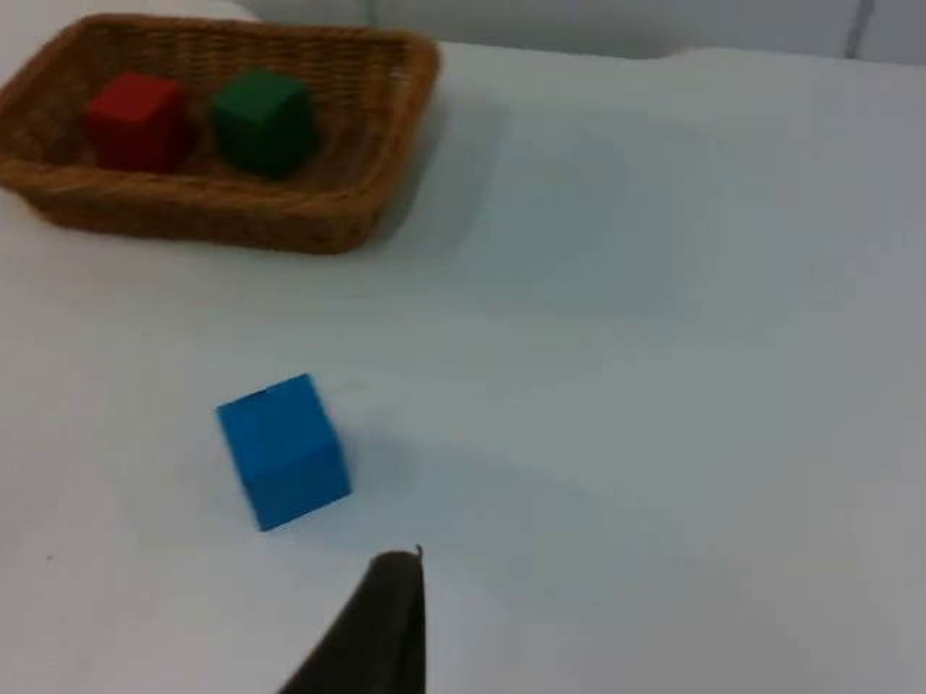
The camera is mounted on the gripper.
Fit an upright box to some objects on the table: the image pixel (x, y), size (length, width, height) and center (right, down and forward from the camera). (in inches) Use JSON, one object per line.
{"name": "blue cube", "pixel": [284, 446], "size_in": [1.9, 1.9, 1.9], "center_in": [-3.5, 2.2, 17.6]}

